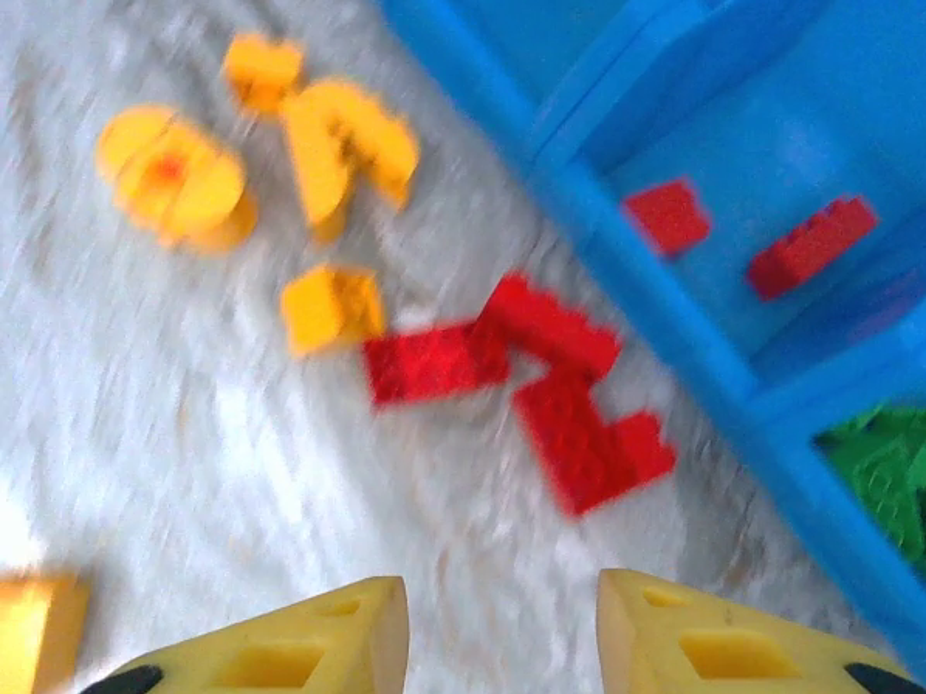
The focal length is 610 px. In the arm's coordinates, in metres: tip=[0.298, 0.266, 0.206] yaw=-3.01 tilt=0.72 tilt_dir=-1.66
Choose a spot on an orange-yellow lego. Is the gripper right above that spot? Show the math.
Orange-yellow lego: pixel (42, 611)
Where the gripper would land: (421, 557)
Offset right in the image ≈ -0.137 m
Offset up in the image ≈ -0.015 m
Image right, in the arm's axes = (cos(yaw), sin(yaw)) = (cos(-3.01), sin(-3.01)) = (-0.991, -0.131)
Image up, in the arm's axes = (-sin(yaw), cos(yaw)) = (0.131, -0.991)
Move = offset right * image right + offset up * image up = -0.137 * (-0.991, -0.131) + (-0.015) * (0.131, -0.991) = (0.134, 0.033) m
Target = tip + move = (0.298, 0.266) + (0.134, 0.033) = (0.432, 0.299) m
Distance to move = sqrt(0.134^2 + 0.033^2) = 0.138 m
Lined up (within 0.02 m)? 0.138 >= 0.02, so no
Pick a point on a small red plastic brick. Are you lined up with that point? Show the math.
Small red plastic brick: pixel (669, 213)
Where the gripper would land: (421, 557)
Offset right in the image ≈ 0.113 m
Offset up in the image ≈ 0.160 m
Image right, in the arm's axes = (cos(yaw), sin(yaw)) = (cos(-3.01), sin(-3.01)) = (-0.991, -0.131)
Image up, in the arm's axes = (-sin(yaw), cos(yaw)) = (0.131, -0.991)
Move = offset right * image right + offset up * image up = 0.113 * (-0.991, -0.131) + 0.160 * (0.131, -0.991) = (-0.091, -0.173) m
Target = tip + move = (0.298, 0.266) + (-0.091, -0.173) = (0.207, 0.093) m
Distance to move = sqrt((-0.091)^2 + (-0.173)^2) = 0.195 m
Lined up (within 0.02 m)? 0.195 >= 0.02, so no
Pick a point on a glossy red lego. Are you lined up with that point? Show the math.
Glossy red lego: pixel (782, 267)
Where the gripper would land: (421, 557)
Offset right in the image ≈ 0.176 m
Offset up in the image ≈ 0.138 m
Image right, in the arm's axes = (cos(yaw), sin(yaw)) = (cos(-3.01), sin(-3.01)) = (-0.991, -0.131)
Image up, in the arm's axes = (-sin(yaw), cos(yaw)) = (0.131, -0.991)
Move = offset right * image right + offset up * image up = 0.176 * (-0.991, -0.131) + 0.138 * (0.131, -0.991) = (-0.156, -0.160) m
Target = tip + move = (0.298, 0.266) + (-0.156, -0.160) = (0.142, 0.106) m
Distance to move = sqrt((-0.156)^2 + (-0.160)^2) = 0.223 m
Lined up (within 0.02 m)? 0.223 >= 0.02, so no
